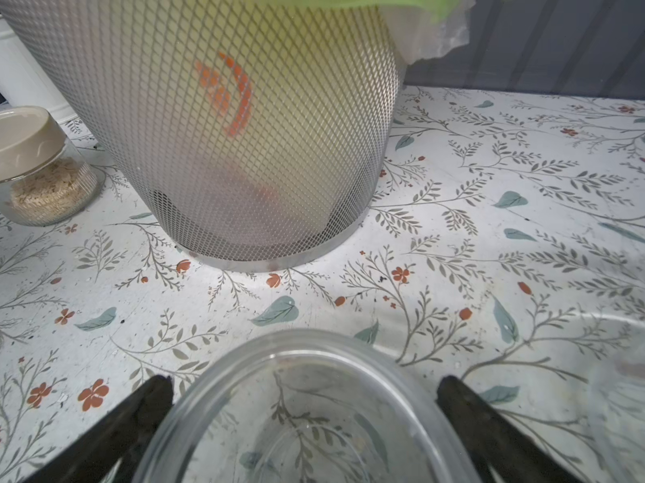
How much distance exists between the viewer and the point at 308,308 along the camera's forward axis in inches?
7.70

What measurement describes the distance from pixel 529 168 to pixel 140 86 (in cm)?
33.4

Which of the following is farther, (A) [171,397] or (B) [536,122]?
(B) [536,122]

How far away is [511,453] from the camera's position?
6.9 centimetres

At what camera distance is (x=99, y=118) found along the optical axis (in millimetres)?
125

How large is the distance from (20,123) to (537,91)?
0.599 m

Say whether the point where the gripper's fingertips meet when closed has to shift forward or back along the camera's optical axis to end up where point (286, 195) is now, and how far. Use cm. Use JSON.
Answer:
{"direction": "forward", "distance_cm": 6.5}

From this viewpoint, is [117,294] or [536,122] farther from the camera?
[536,122]

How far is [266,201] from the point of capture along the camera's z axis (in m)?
0.160

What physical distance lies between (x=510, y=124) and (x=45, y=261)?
0.497 metres

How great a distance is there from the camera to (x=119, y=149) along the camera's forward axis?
0.141m

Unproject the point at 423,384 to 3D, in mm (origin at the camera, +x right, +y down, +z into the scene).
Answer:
(59, 80, 167)

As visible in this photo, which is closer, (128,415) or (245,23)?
(128,415)

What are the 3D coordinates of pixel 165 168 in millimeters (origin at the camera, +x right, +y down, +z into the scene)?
(-85, -37, 140)

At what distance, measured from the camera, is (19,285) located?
0.207 meters

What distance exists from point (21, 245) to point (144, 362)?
186 mm

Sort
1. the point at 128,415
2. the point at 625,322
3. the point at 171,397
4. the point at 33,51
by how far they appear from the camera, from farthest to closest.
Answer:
the point at 625,322, the point at 33,51, the point at 171,397, the point at 128,415

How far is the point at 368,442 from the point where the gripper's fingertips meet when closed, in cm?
8.0

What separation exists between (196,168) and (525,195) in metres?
0.281

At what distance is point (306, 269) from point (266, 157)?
0.328ft

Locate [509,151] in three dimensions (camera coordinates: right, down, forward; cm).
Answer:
(19.9, -9.0, 30.2)

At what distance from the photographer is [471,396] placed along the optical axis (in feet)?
0.279

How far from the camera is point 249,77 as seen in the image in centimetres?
10.8

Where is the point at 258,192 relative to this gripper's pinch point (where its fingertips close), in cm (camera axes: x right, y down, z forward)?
(-3.2, -7.5, 5.9)

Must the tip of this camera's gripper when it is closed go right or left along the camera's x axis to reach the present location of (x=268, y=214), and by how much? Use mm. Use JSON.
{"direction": "left", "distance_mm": 29}

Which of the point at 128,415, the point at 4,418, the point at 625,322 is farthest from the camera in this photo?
the point at 625,322

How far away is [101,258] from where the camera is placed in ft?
0.731
